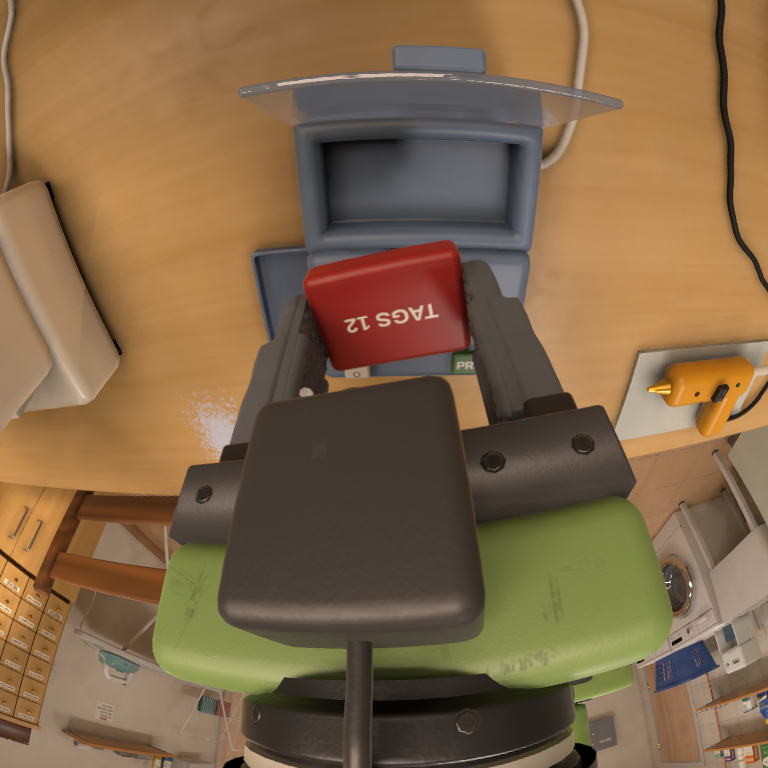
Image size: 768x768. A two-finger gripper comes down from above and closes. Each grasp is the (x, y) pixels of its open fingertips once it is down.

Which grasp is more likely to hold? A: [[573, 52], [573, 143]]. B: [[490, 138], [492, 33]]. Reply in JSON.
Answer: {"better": "B", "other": "off_balance"}

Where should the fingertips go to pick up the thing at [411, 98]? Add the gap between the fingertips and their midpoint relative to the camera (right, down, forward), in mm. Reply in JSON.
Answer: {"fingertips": [[430, 32], [430, 128]], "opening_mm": 41, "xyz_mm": [18, -115, 114]}

